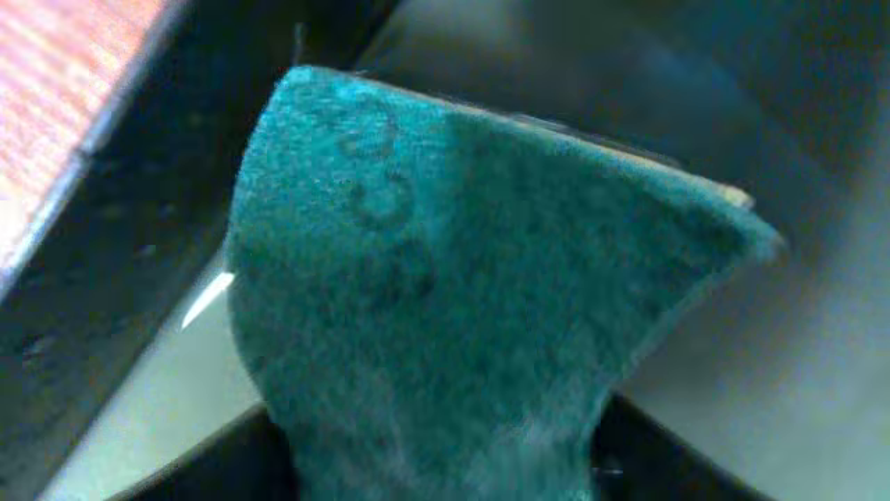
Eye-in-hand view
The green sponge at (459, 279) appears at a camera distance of 0.07 m.
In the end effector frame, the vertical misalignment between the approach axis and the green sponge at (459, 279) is 0.04 m up.
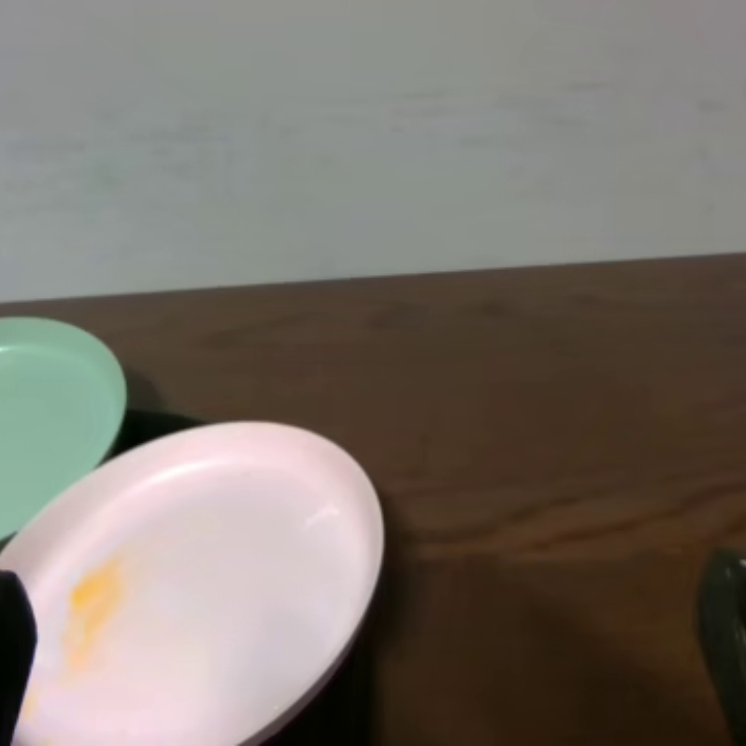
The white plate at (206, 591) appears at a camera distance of 0.30 m.
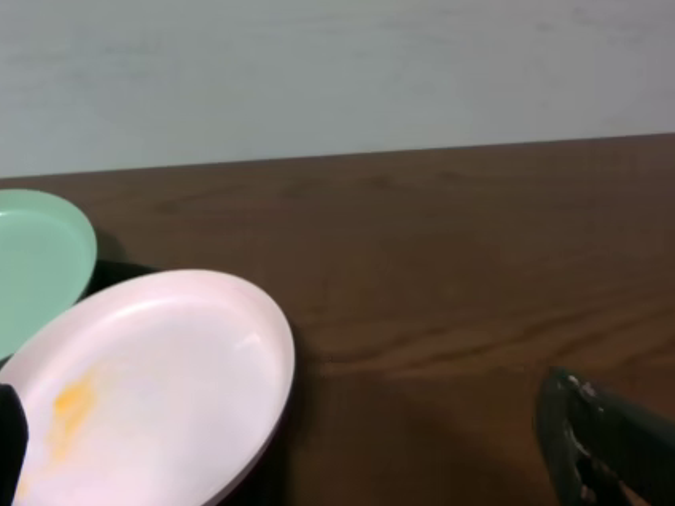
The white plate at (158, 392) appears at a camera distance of 0.30 m.
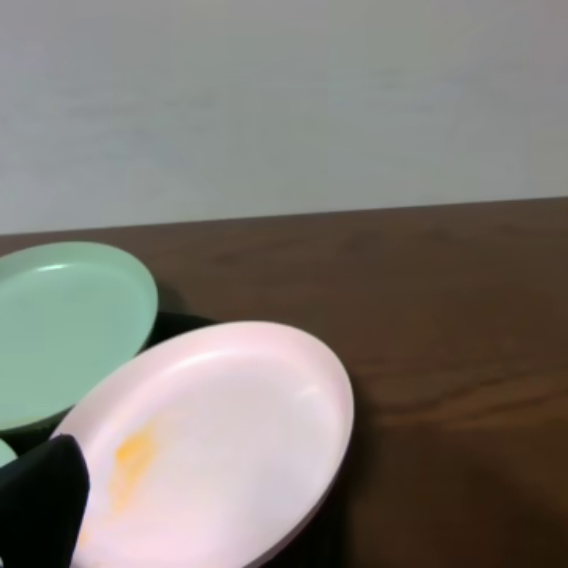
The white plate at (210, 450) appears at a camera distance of 0.30 m.
